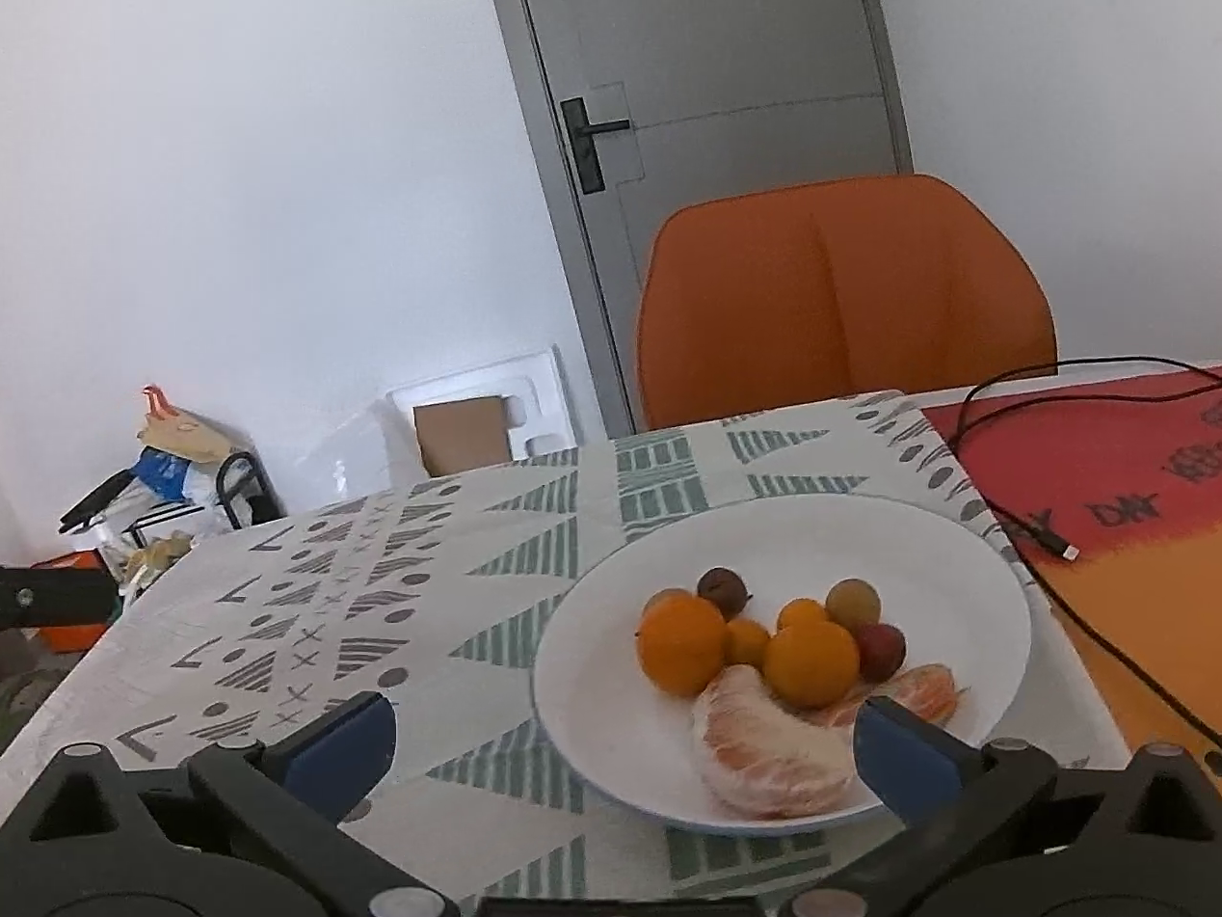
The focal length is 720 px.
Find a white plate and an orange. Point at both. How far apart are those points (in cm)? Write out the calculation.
White plate: pixel (961, 610), depth: about 28.4 cm
Orange: pixel (810, 666), depth: about 27.0 cm
Gap across the image: about 7.5 cm
Depth gap = 28.4 - 27.0 = 1.4 cm
Distance = sqrt(gap across the image^2 + depth gap^2) = sqrt(7.5^2 + 1.4^2) = 7.6 cm
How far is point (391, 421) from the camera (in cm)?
177.1
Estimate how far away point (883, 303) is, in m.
0.770
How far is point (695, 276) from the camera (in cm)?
75.9
